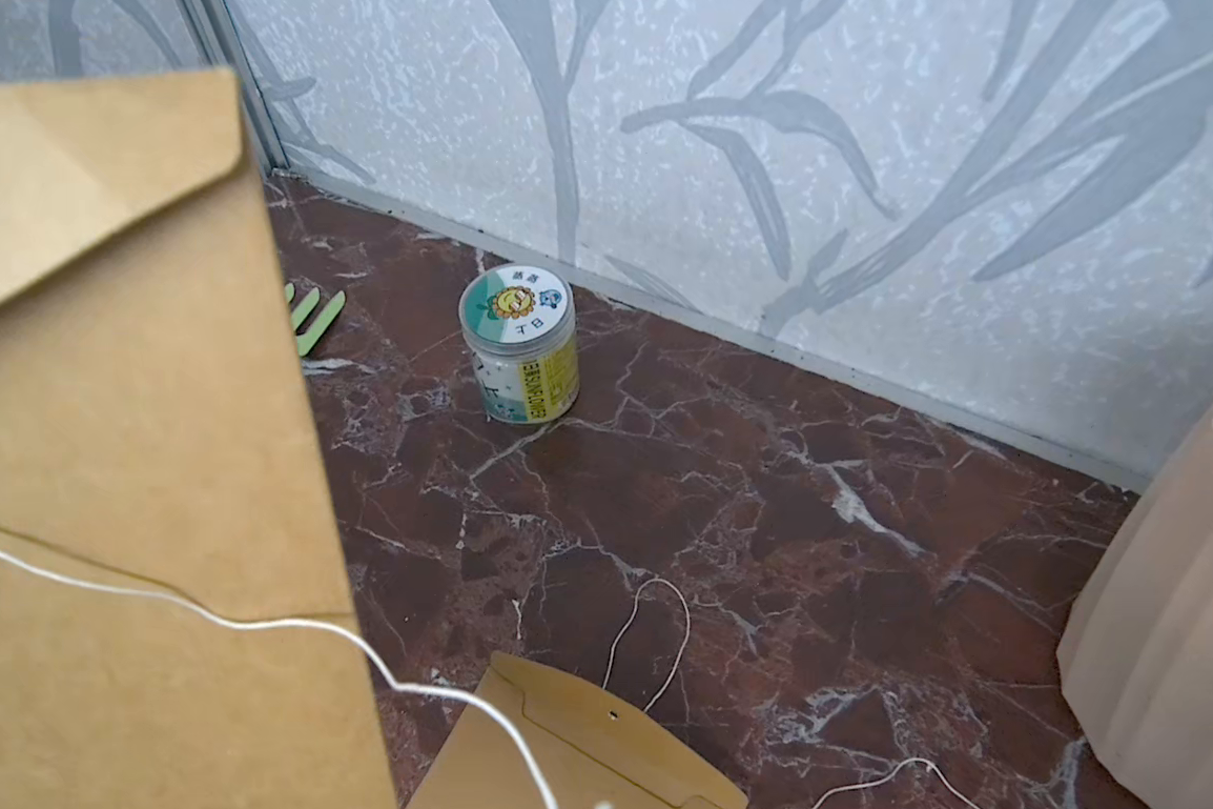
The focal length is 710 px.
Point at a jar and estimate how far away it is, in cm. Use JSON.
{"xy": [516, 312], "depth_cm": 51.0}
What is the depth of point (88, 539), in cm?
14.2
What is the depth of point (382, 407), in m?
0.588
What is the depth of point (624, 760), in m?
0.417
